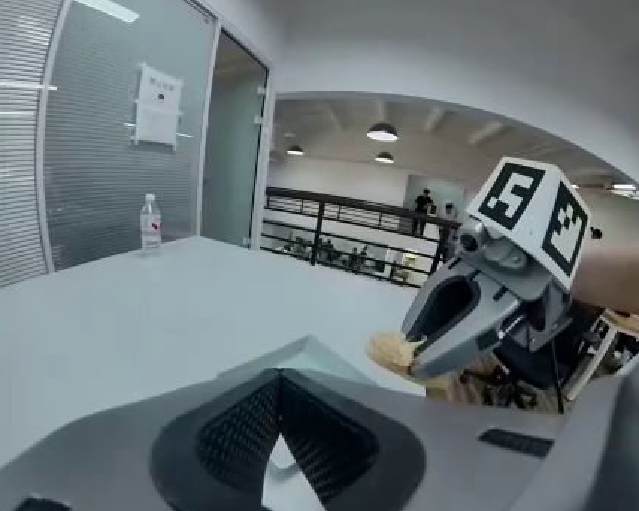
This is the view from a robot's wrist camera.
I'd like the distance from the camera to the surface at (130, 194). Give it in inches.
37.5 in
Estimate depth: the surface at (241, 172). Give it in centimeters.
213.5 cm
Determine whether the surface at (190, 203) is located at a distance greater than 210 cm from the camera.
no
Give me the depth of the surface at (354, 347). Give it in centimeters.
40.0 cm
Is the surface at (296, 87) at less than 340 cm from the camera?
yes
